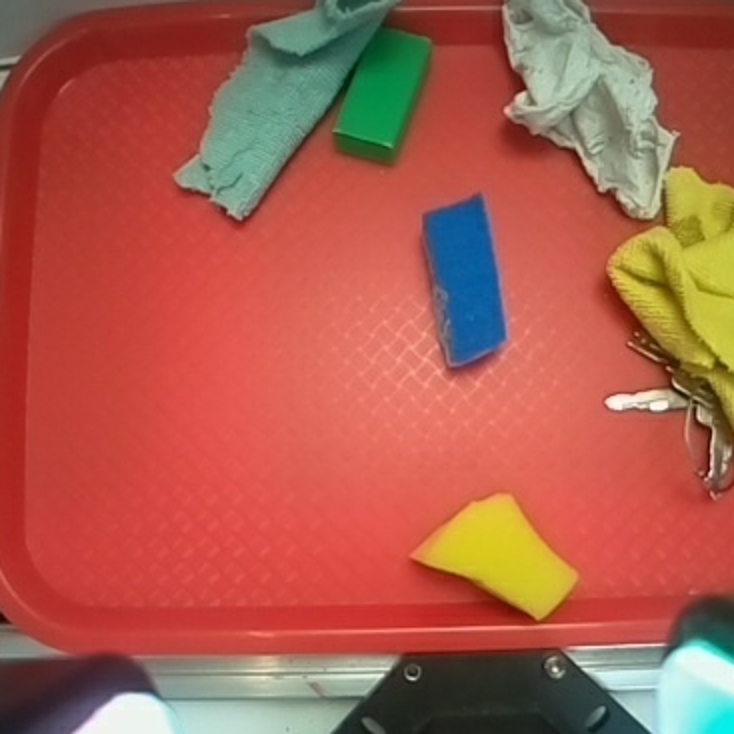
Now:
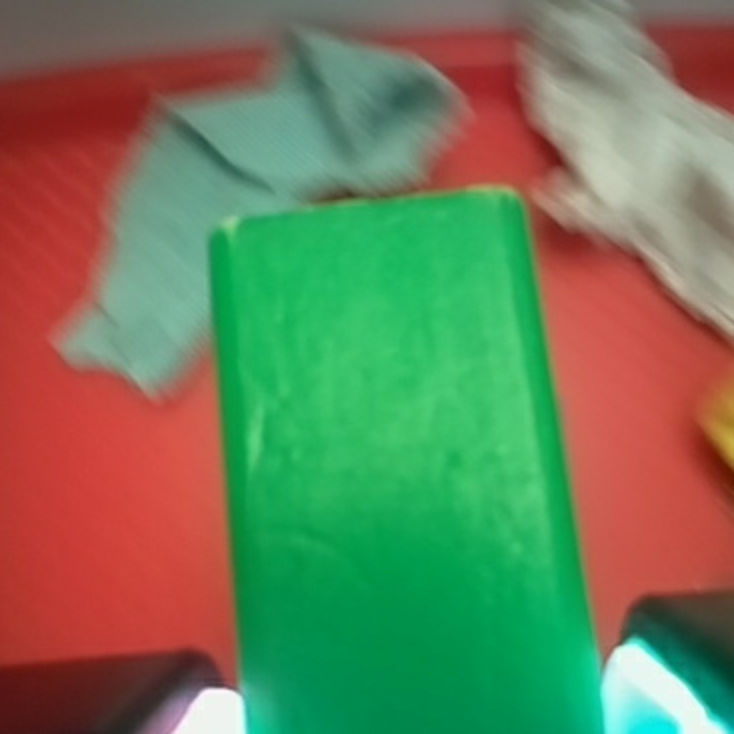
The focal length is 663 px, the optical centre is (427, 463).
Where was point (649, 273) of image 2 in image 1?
[580, 166]
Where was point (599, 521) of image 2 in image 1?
[524, 328]
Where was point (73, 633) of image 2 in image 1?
[164, 366]
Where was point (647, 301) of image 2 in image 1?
[574, 184]
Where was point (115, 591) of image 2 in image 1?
[194, 342]
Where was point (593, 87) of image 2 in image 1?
[540, 31]
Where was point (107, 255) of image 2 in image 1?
[209, 127]
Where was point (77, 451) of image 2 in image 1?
[178, 251]
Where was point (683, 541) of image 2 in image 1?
[583, 349]
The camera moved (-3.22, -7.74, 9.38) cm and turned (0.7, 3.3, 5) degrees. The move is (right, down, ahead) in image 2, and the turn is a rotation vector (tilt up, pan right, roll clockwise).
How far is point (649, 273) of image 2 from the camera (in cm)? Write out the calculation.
Same point in image 1: (580, 166)
Lens distortion: small
Without the rotation = (580, 166) rotated by (-0.7, -3.3, -5) degrees = (514, 168)
Shift in x = 514 - 649 = -135 px
Pixels from centre = 514 - 427 = 87 px
Depth = (focal length · move right - pixels from centre · move ahead) / shift = (663 · (-3.22) - 87 · 9.38) / (-135) = (-2134.86 - 816.06) / (-135) = -2950.92 / (-135) = 21.9 cm
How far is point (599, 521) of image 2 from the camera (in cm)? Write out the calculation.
Same point in image 1: (524, 328)
Lens distortion: small
Without the rotation = (524, 328) rotated by (-0.7, -3.3, -5) degrees = (473, 331)
Shift in y = 331 - 521 = -190 px
Pixels from centre = 331 - 463 = -132 px
Depth = (focal length · move down - pixels from centre · move ahead) / shift = (663 · (-7.74) - (-132) · 9.38) / (-190) = (-5131.62 - (-1238.16)) / (-190) = -3893.46 / (-190) = 20.5 cm
